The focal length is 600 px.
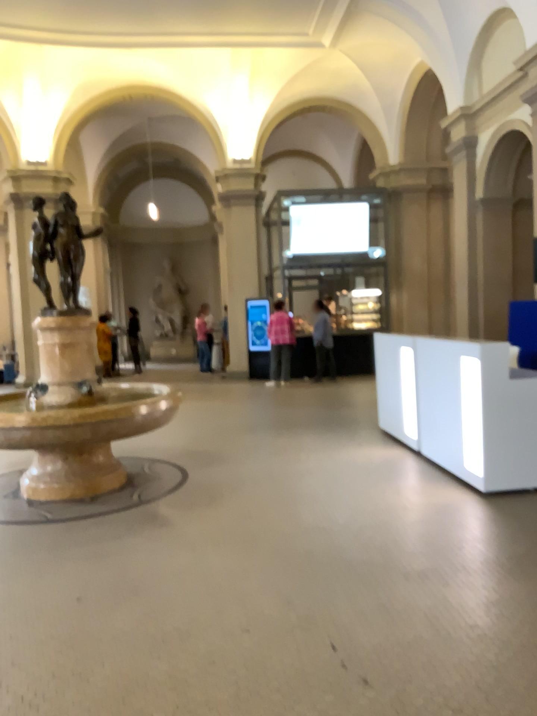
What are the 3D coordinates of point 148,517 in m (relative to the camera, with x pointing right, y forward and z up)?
(-0.88, 4.37, -1.17)

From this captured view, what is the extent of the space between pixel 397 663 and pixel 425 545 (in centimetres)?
129

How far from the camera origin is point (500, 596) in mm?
3006

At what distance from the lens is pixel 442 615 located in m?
2.83

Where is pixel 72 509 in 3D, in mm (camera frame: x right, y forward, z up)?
(-1480, 4535, -1151)

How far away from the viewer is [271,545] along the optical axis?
3.78 metres

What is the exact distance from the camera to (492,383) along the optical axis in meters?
4.45

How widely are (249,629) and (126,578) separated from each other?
91 cm

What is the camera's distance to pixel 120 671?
8.14ft

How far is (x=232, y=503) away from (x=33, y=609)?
1825mm

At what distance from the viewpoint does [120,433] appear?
466 cm

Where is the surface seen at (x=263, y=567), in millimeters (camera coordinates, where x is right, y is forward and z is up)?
(-38, 3445, -1210)

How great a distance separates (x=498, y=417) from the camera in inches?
176

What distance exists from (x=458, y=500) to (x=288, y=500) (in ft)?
4.17

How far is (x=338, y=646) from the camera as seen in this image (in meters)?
2.60

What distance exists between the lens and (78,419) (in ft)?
15.5
